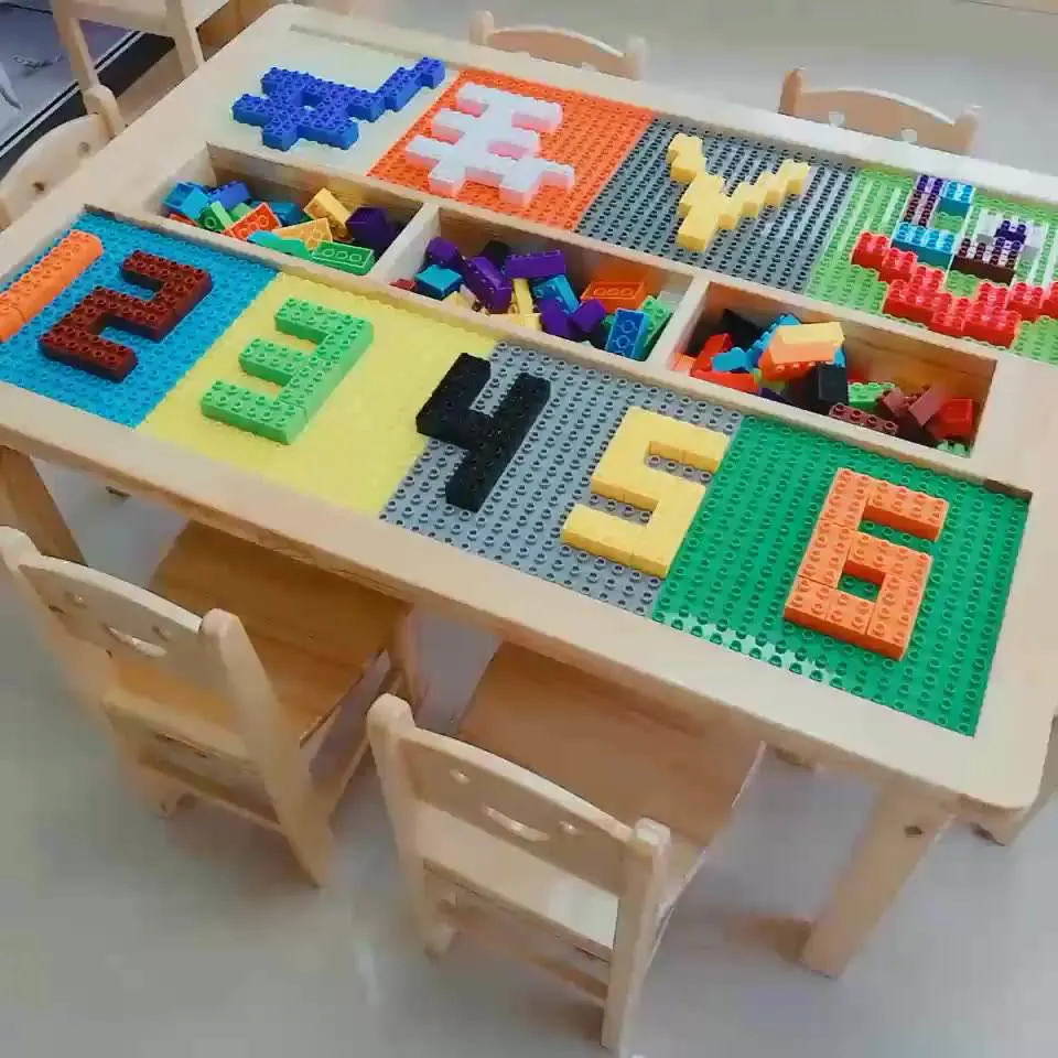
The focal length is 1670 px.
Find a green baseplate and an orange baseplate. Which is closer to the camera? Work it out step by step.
Green baseplate: at (772, 553), depth ≈ 130.7 cm
Orange baseplate: at (567, 144), depth ≈ 166.9 cm
Depths: 130.7 < 166.9
Closer to the camera: green baseplate
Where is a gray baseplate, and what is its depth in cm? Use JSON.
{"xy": [550, 477], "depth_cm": 136.0}
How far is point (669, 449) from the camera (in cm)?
136.3
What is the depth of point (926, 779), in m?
1.184
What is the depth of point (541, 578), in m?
1.295
